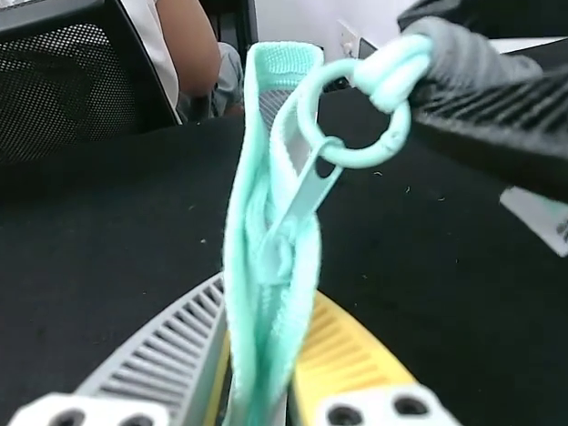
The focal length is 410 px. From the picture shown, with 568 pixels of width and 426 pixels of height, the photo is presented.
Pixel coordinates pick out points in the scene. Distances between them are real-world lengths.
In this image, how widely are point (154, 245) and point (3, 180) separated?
0.798ft

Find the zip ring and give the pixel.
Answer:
[353, 161]

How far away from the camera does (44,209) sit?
1.533ft

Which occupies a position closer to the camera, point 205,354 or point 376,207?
point 205,354

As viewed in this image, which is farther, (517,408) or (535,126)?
(517,408)

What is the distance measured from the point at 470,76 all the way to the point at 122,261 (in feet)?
1.169

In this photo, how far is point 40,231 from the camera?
447mm

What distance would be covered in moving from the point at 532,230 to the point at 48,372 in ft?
1.326

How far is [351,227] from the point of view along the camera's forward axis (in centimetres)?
37.9

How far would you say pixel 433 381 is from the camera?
26.7cm

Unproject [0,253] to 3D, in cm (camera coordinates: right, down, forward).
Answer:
(-30.0, 4.3, 43.5)

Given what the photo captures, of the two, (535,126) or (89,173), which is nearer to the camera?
(535,126)

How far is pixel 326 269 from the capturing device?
1.137 ft

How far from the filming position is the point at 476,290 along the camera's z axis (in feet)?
1.023

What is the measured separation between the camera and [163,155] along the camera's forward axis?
49.6 centimetres

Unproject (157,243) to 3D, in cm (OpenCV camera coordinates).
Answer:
(-12.4, 3.0, 40.4)

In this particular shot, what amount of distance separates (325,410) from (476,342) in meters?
0.245

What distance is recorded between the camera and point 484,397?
0.256 metres
